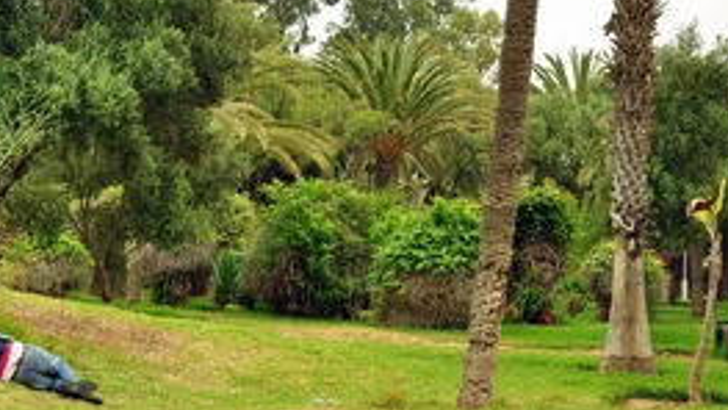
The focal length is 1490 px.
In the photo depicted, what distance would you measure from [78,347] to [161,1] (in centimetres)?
773

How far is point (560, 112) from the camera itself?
58674 millimetres

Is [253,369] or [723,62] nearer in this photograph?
[253,369]

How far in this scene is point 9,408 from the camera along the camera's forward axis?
45.6ft

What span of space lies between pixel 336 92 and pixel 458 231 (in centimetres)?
1902

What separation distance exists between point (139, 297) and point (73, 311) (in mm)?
17053

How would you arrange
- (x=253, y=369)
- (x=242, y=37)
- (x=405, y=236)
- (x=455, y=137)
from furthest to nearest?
(x=455, y=137)
(x=405, y=236)
(x=242, y=37)
(x=253, y=369)

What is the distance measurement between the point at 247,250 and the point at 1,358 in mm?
23808

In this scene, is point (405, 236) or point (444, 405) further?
point (405, 236)

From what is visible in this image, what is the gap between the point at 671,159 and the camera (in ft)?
140

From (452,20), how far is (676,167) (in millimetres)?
34890

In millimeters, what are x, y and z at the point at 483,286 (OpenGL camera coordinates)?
(1267, -867, -15852)

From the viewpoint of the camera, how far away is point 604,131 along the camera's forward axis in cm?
5091

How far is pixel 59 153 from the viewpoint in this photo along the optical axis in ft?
85.9

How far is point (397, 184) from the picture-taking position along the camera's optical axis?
5146cm

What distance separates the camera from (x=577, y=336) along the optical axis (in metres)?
33.3

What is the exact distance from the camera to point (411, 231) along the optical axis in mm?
36146

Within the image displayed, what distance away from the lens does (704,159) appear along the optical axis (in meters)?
42.8

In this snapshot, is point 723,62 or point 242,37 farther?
point 723,62

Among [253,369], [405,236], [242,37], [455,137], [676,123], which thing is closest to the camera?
[253,369]

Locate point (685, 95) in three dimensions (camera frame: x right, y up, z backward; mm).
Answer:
(9230, 3141, -42547)

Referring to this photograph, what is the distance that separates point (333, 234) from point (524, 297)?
505 cm

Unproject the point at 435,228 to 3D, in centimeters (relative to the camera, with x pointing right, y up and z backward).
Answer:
(174, -57, -3600)
